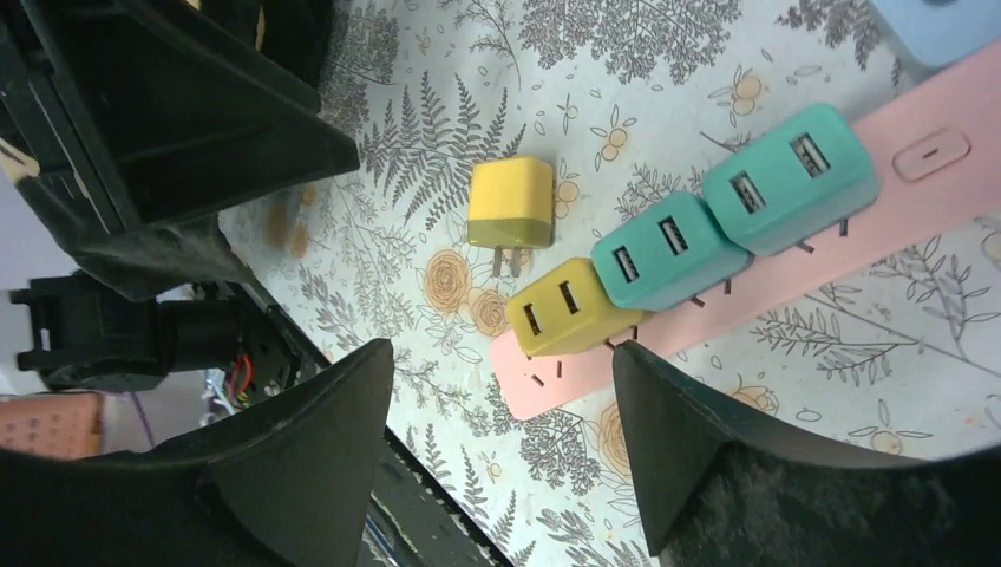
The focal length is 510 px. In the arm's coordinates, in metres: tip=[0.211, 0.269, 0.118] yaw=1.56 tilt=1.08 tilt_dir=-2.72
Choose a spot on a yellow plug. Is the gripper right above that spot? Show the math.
Yellow plug: pixel (564, 315)
Spot straight below the gripper: (584, 344)
Error right in the image ≈ -0.004 m
Error up in the image ≈ 0.010 m
Image right, in the arm's axes = (cos(yaw), sin(yaw)) = (cos(1.56), sin(1.56)) = (0.011, 1.000)
Image up, in the arm's axes = (-sin(yaw), cos(yaw)) = (-1.000, 0.011)
Move = error right × image right + error up × image up = -0.004 × (0.011, 1.000) + 0.010 × (-1.000, 0.011) = (-0.010, -0.004) m
New position = tip + move = (0.211, 0.269) + (-0.010, -0.004) = (0.201, 0.265) m
Distance to move = √((-0.010)² + (-0.004)²) = 0.011 m
Lined up (within 0.02 m)? 0.011 < 0.02, so yes
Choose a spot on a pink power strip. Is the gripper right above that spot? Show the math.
Pink power strip: pixel (936, 129)
Spot straight below the gripper: (584, 344)
Error right in the image ≈ 0.103 m
Error up in the image ≈ 0.067 m
Image right, in the arm's axes = (cos(yaw), sin(yaw)) = (cos(1.56), sin(1.56)) = (0.011, 1.000)
Image up, in the arm's axes = (-sin(yaw), cos(yaw)) = (-1.000, 0.011)
Move = error right × image right + error up × image up = 0.103 × (0.011, 1.000) + 0.067 × (-1.000, 0.011) = (-0.066, 0.104) m
New position = tip + move = (0.211, 0.269) + (-0.066, 0.104) = (0.145, 0.373) m
Distance to move = √((-0.066)² + 0.104²) = 0.123 m
Lined up (within 0.02 m)? 0.123 ≥ 0.02, so no
